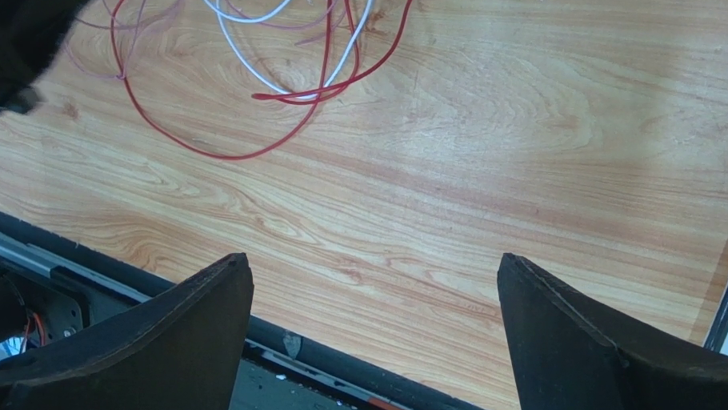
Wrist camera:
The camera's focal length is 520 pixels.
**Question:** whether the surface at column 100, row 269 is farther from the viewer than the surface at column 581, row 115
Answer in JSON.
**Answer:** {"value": true}

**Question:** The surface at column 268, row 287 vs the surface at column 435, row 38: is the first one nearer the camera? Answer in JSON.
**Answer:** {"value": false}

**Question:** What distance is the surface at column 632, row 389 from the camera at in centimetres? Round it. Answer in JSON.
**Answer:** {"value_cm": 7}

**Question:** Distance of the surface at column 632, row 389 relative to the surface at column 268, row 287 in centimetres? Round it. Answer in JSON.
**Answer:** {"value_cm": 30}

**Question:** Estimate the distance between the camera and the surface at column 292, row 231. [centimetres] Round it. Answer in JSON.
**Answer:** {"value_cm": 33}

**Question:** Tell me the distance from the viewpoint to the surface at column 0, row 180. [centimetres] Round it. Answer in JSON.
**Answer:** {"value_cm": 47}

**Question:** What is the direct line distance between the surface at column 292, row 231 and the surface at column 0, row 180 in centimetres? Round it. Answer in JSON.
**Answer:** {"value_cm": 32}

